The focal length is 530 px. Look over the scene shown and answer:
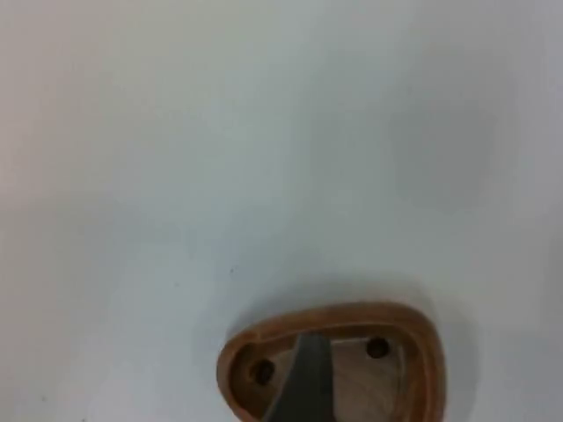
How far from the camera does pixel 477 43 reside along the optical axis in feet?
0.766

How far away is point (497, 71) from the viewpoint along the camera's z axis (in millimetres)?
232

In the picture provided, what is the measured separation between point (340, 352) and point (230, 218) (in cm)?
7.8

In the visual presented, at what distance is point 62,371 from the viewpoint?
0.256 meters

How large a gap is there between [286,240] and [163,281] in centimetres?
6.1

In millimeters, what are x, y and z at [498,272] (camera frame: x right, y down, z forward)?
(92, 20, 229)

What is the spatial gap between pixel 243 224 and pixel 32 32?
142mm

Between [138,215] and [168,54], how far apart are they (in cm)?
7.8

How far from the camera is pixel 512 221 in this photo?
229 mm

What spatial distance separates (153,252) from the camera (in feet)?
0.828

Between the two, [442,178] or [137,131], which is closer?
[442,178]

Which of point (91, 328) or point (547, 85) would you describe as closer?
point (547, 85)

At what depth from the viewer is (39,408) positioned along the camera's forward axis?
10.10 inches

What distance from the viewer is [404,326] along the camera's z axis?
0.213 m

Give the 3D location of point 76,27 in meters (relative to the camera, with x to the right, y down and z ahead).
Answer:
(-0.098, -0.096, 0.262)

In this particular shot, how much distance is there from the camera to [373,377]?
23.2cm
